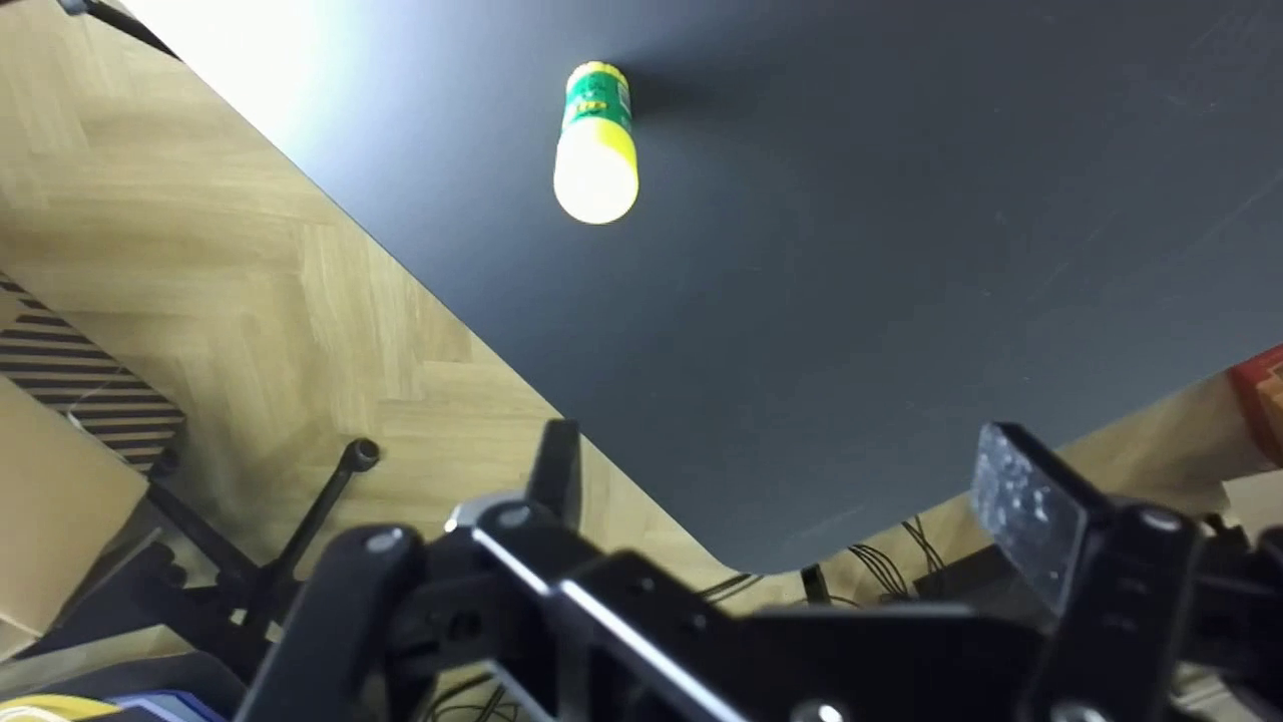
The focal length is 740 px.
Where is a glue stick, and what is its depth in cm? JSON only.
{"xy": [595, 146], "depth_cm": 26.3}
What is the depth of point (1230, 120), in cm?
38.6
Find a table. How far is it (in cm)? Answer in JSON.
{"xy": [852, 331], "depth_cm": 45.3}
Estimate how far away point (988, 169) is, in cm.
39.5
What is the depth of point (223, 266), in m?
1.223
